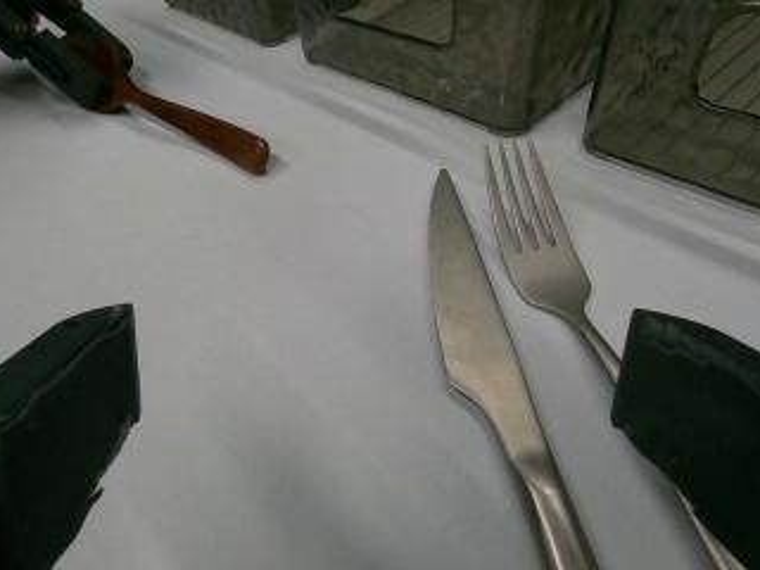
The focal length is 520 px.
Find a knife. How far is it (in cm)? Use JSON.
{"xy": [478, 350], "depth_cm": 15.5}
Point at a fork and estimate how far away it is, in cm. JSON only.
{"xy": [547, 276], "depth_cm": 17.4}
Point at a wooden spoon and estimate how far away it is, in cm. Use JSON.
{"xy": [243, 148], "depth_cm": 23.8}
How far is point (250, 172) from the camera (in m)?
0.236
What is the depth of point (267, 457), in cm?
14.0
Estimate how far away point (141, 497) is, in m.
0.138
